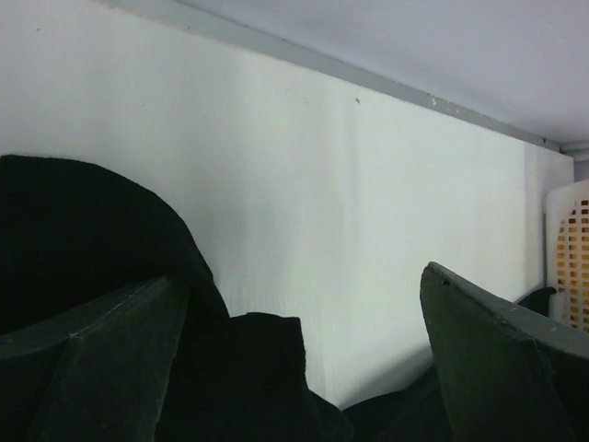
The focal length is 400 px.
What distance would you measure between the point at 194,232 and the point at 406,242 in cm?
16.6

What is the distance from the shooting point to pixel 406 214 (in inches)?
11.13

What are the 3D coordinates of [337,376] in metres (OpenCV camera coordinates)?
(0.025, 0.090, 0.230)

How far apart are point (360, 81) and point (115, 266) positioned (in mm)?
189

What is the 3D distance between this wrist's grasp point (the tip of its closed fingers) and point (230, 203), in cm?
5.3

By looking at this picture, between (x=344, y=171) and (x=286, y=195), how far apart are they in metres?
0.05

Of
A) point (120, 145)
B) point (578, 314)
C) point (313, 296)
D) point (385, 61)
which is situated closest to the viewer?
point (120, 145)

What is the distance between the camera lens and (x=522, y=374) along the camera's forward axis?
0.255 feet

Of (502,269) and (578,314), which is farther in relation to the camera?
(578,314)

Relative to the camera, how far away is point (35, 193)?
125mm

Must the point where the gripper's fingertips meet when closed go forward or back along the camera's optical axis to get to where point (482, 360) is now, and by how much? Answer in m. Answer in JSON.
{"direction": "back", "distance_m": 0.054}

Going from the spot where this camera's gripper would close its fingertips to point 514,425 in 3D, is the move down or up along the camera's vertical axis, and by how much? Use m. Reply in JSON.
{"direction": "down", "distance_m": 0.023}

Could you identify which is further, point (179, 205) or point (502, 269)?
point (502, 269)

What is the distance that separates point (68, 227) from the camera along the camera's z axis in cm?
12.9

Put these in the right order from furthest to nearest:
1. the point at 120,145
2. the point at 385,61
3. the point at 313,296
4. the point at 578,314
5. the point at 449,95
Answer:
1. the point at 578,314
2. the point at 449,95
3. the point at 385,61
4. the point at 313,296
5. the point at 120,145

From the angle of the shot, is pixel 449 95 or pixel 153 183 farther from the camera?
pixel 449 95

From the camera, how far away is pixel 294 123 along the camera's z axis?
210mm

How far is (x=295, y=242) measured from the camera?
0.21 meters

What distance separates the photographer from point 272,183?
200mm

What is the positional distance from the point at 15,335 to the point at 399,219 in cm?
23.6

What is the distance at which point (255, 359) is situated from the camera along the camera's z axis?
179mm

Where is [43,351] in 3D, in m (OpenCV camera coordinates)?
(-0.043, 0.023, 0.069)

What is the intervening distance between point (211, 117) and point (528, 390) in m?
0.15

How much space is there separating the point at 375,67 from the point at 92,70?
0.18m

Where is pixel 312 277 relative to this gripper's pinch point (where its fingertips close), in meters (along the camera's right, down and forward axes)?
(0.007, 0.012, 0.068)

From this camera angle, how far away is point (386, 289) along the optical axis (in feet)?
0.87

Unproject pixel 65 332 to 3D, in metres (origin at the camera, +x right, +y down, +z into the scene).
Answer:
(-0.047, 0.023, 0.082)
